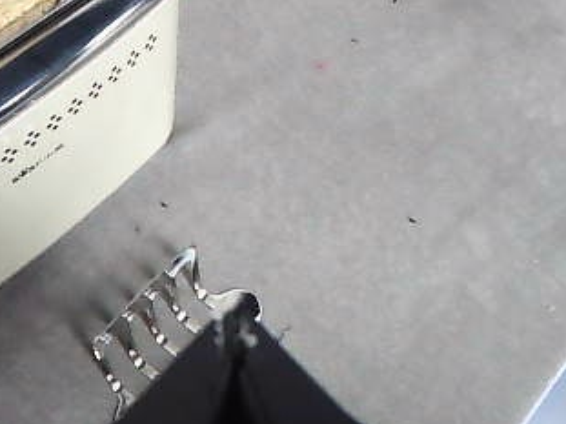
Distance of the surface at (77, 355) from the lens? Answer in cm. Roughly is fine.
50 cm
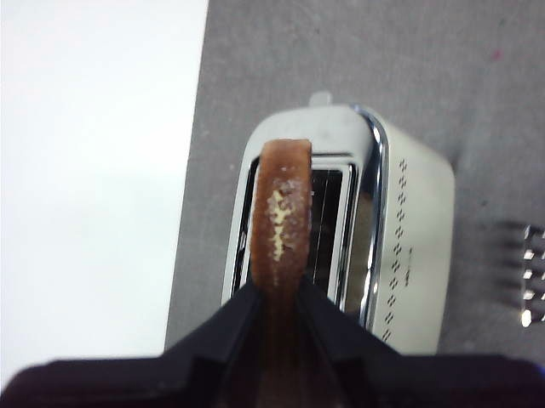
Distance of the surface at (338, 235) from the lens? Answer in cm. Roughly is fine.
30 cm
